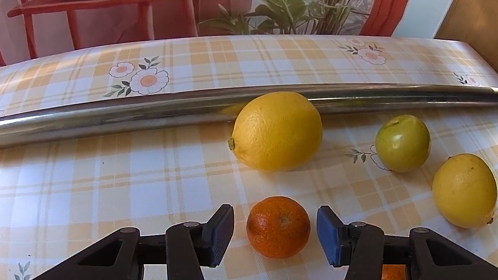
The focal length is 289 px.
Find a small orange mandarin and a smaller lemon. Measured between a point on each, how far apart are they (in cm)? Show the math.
Small orange mandarin: pixel (278, 232), depth ~ 15.3 cm
Smaller lemon: pixel (464, 190), depth ~ 17.5 cm
Offset across the image ~ 13.8 cm
Depth offset = 17.5 - 15.3 = 2.2 cm
Distance = sqrt(offset across the image**2 + depth offset**2) = sqrt(13.8**2 + 2.2**2) = 14.0 cm
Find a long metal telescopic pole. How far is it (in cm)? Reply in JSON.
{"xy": [187, 113], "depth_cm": 20.9}
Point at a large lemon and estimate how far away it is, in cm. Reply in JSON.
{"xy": [278, 131], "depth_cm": 17.9}
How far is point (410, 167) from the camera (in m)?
0.213
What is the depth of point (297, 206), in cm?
16.4
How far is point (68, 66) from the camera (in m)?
0.254
